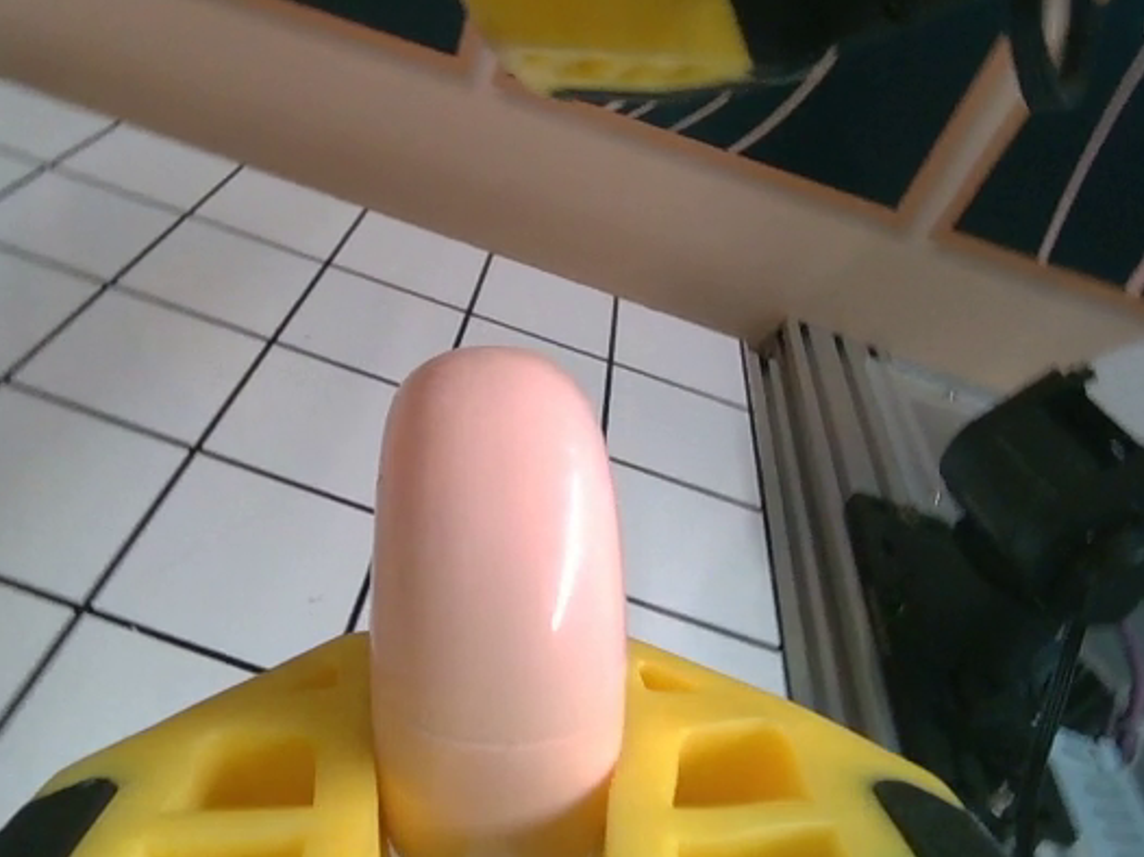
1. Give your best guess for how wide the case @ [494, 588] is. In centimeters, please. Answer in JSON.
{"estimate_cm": 1.9}
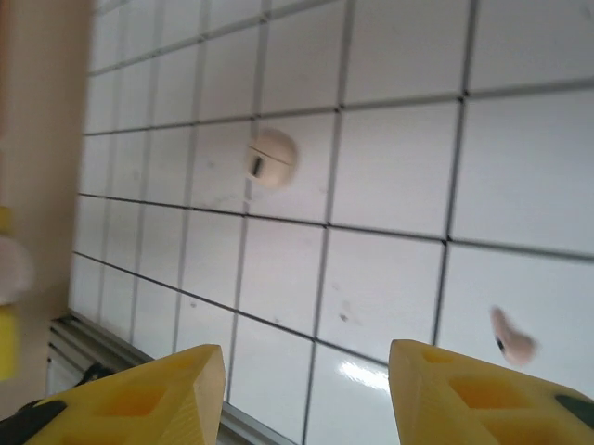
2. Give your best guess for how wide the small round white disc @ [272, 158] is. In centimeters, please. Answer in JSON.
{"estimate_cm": 4.7}
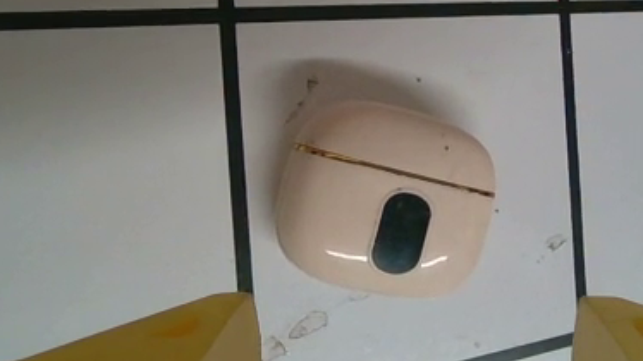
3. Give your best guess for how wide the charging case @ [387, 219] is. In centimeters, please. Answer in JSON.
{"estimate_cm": 5.1}
